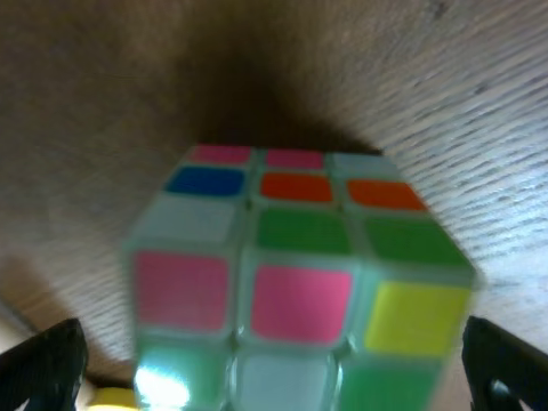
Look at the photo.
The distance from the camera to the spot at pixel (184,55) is 3.8 in.
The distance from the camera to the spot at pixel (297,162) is 3.8 in.
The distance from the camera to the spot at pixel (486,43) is 3.7 in.
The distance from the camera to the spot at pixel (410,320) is 2.4 in.
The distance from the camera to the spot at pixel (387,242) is 2.5 in.
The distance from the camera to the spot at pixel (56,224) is 4.7 in.
